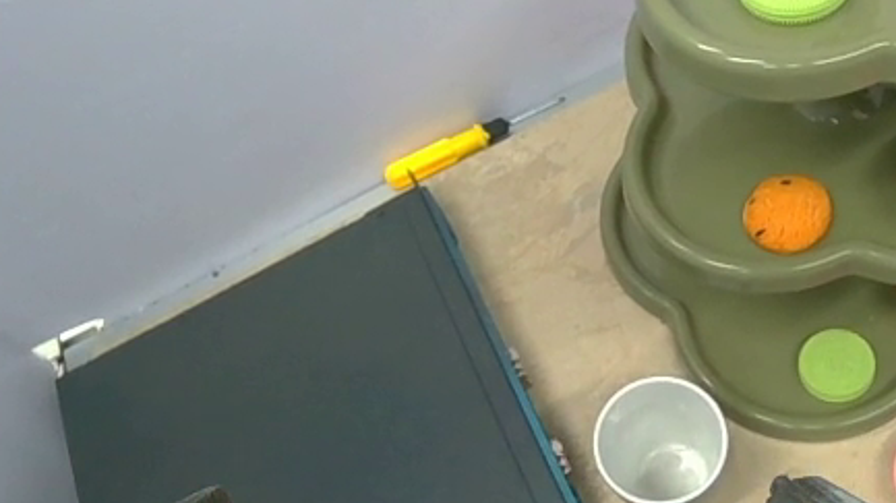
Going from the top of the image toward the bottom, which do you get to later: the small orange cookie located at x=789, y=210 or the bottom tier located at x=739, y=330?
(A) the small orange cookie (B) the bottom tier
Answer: B
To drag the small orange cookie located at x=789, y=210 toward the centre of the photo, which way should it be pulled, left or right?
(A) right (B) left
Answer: B
